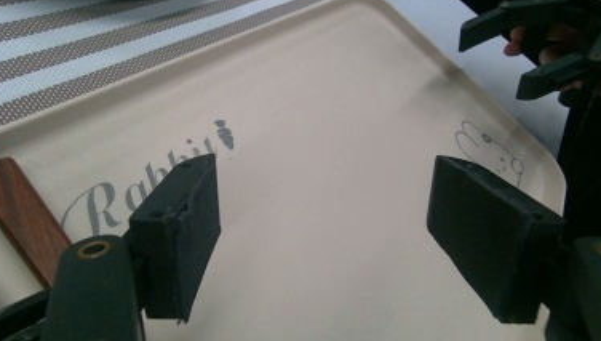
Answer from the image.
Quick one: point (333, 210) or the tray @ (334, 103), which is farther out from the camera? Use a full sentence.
Comparing point (333, 210) and the tray @ (334, 103), the more distant object is the tray @ (334, 103).
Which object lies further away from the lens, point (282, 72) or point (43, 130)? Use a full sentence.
Ranking point (282, 72) and point (43, 130) by depth, the farther comes out as point (282, 72).
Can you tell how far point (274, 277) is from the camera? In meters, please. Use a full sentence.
The distance between the lens and point (274, 277) is 0.166 meters.
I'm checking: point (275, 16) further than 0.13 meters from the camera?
yes
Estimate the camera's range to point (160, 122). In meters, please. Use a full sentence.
The camera depth at point (160, 122) is 0.181 meters.
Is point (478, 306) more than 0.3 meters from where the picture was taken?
no
